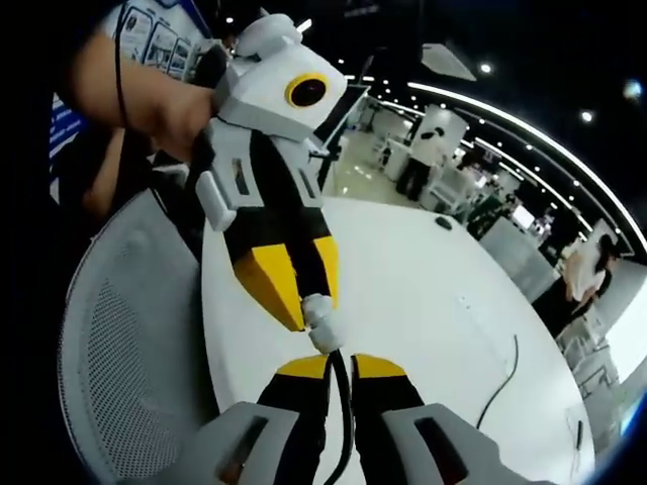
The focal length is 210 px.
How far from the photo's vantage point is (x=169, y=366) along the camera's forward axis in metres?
0.176

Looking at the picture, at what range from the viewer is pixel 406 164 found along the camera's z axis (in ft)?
11.205

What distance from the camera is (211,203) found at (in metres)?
0.090

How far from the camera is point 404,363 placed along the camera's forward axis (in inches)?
12.37

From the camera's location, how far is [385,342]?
13.34 inches

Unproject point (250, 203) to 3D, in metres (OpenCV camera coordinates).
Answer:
(-0.041, -0.024, 0.099)

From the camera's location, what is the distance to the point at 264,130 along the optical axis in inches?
4.73

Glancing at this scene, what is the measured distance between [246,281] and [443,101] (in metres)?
5.942

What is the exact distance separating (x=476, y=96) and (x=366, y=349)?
473.3cm

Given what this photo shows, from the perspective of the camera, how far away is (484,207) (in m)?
2.123

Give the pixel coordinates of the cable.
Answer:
[346,411]

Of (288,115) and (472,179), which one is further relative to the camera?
(472,179)

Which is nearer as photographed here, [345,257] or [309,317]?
[309,317]

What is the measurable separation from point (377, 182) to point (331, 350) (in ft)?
12.589

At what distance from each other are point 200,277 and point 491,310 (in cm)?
77.4

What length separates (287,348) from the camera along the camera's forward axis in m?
0.278

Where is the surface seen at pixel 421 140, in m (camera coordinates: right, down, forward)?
(1.453, -1.824, 2.993)

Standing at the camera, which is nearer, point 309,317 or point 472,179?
point 309,317
